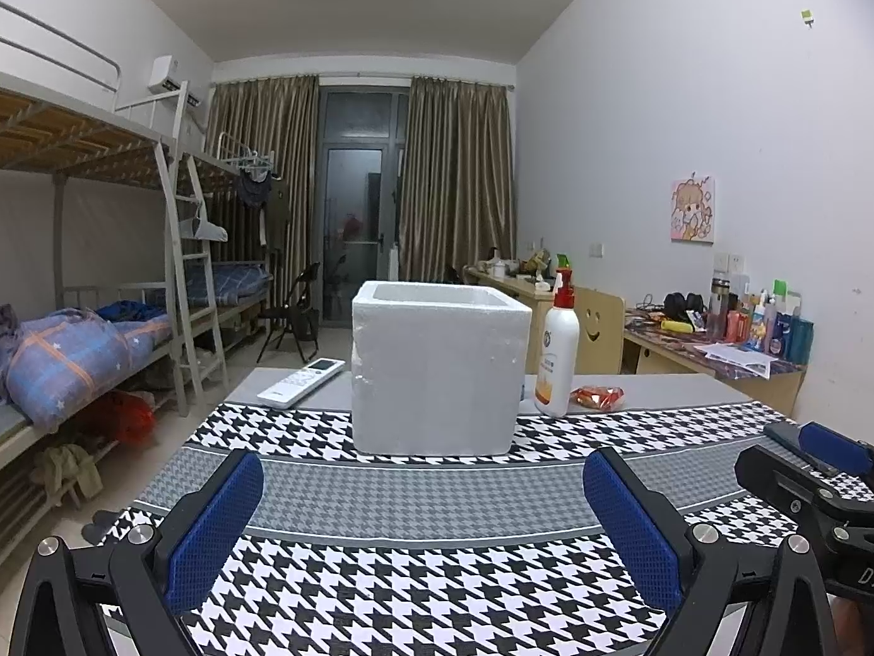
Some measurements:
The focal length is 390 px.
> The white foam box at <438, 355> width?
(A) 36.6 cm
(B) 7.9 cm
(C) 17.0 cm
C
